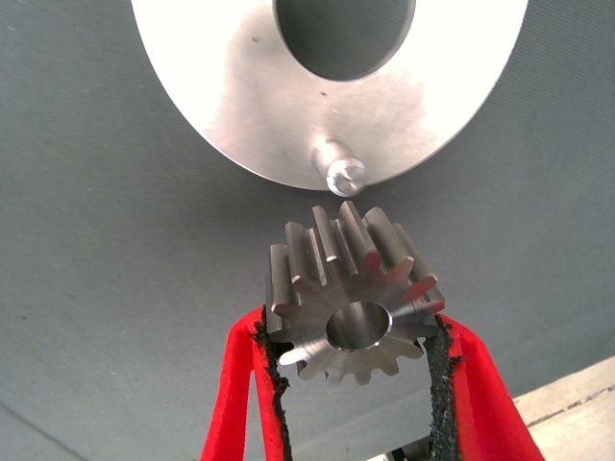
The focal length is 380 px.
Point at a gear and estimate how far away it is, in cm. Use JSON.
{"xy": [353, 295], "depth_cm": 8.2}
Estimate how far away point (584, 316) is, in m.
0.255
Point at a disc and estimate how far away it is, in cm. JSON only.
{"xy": [223, 61], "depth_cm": 12.3}
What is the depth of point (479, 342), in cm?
8.1
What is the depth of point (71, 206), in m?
0.144
